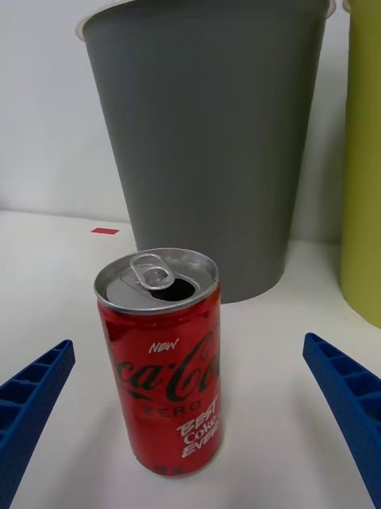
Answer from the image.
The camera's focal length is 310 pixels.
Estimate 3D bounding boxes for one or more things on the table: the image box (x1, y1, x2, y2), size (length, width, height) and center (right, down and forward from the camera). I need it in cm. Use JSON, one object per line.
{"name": "red soda can", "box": [94, 249, 222, 476], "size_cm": [4.8, 4.7, 10.5], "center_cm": [-1.1, 5.7, 15.2]}

